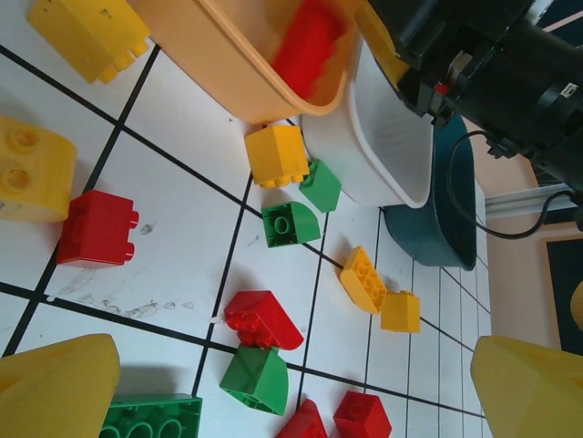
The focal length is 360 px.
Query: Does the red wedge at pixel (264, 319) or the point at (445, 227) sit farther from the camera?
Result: point at (445, 227)
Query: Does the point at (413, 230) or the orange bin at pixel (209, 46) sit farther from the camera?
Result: point at (413, 230)
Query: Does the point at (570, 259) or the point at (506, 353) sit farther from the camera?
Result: point at (570, 259)
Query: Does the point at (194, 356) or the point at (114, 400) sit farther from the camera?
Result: point at (194, 356)
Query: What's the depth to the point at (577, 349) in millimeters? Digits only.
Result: 686
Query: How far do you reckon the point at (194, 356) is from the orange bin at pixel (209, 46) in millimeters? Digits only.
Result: 186
